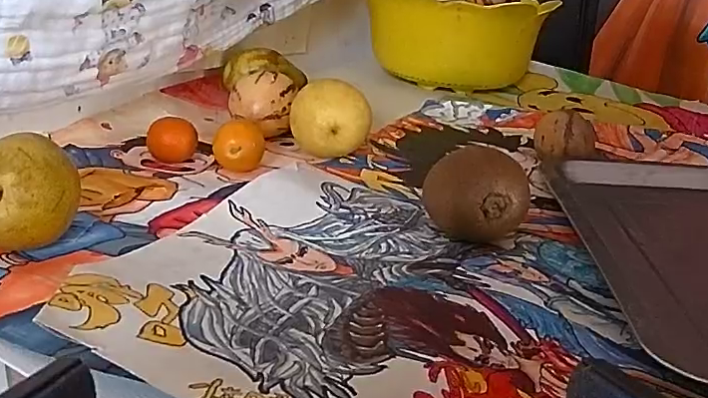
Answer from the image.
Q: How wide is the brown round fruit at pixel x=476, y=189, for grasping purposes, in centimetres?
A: 6 cm
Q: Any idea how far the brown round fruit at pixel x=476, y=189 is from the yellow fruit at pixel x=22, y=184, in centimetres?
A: 22 cm
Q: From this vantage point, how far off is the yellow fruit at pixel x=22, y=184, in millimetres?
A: 294 mm
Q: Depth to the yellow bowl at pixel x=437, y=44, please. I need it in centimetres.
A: 71 cm
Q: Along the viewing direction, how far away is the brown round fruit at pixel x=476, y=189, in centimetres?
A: 37 cm
